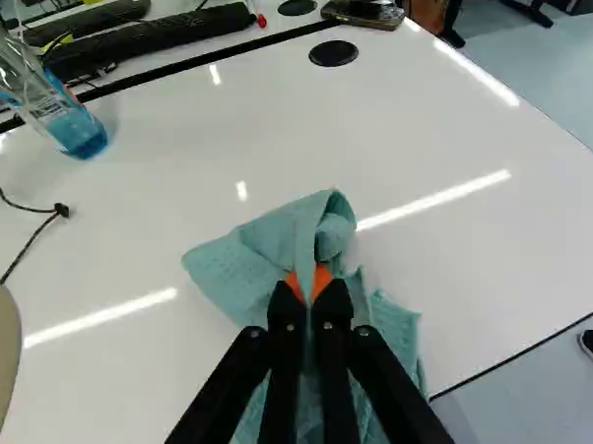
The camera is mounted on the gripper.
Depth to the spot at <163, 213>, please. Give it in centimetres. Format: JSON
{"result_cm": 29.5}
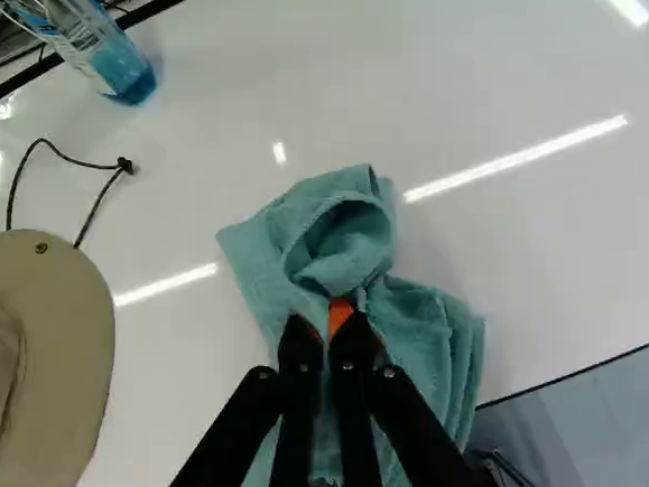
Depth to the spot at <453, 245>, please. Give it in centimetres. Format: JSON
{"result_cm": 21.4}
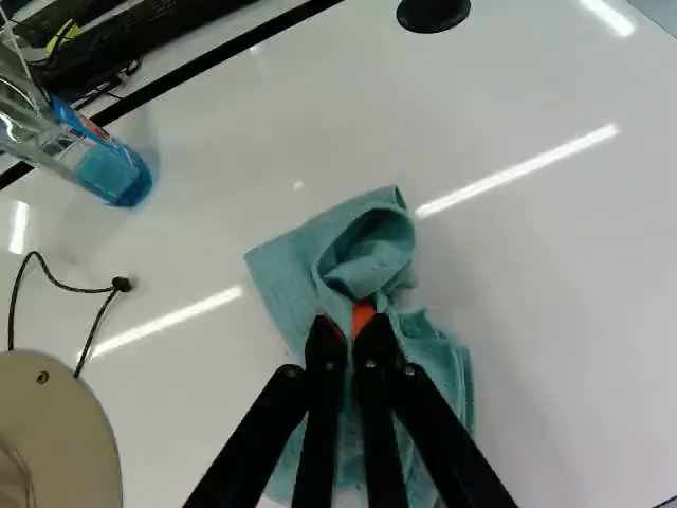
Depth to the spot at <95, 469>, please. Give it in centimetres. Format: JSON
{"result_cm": 20.6}
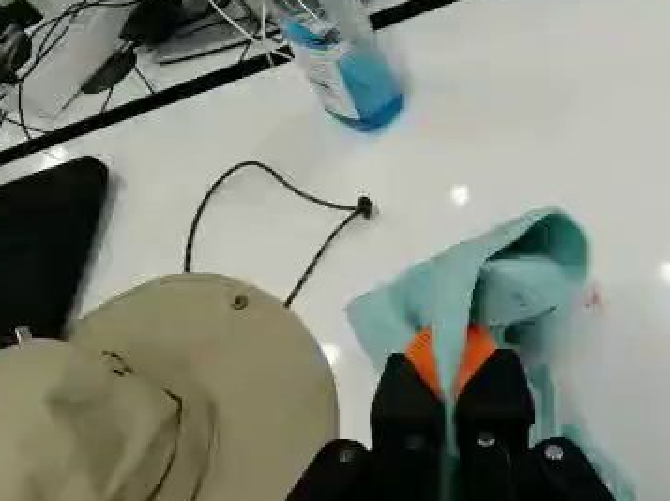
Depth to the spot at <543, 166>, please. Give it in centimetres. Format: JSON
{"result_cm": 33.6}
